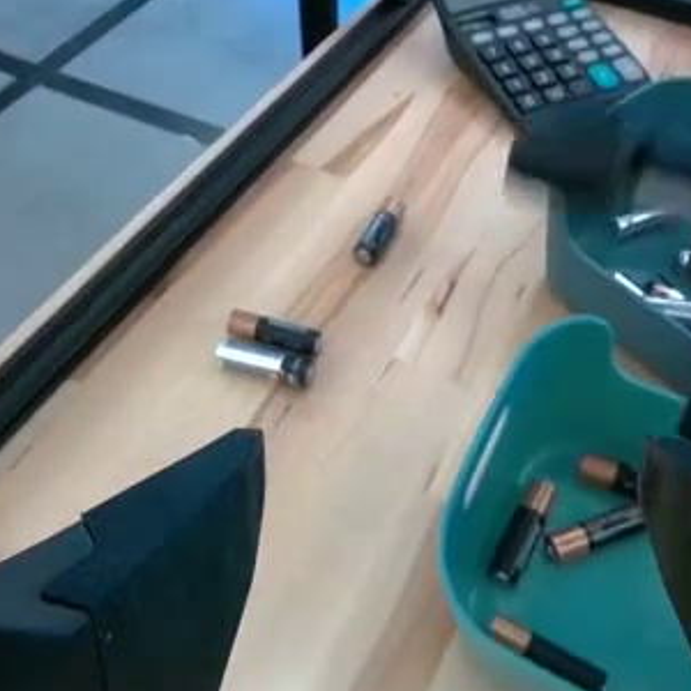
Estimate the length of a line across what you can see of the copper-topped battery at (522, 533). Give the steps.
Actual size ≈ 4.8 cm
Edges: (498, 579), (549, 483)
Apparent size = √((549 − 498)² + (579 − 483)²) = 109 px
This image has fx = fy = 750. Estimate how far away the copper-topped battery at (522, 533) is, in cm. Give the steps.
Distance from the camera = focal length × actual size / apparent size = 750 × 4.8 / 109 = 33.0 cm
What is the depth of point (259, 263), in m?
0.428
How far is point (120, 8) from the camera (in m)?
2.263
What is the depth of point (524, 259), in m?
0.436
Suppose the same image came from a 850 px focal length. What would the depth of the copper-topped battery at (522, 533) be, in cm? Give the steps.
Distance from the camera = focal length × actual size / apparent size = 850 × 4.8 / 109 = 37.4 cm
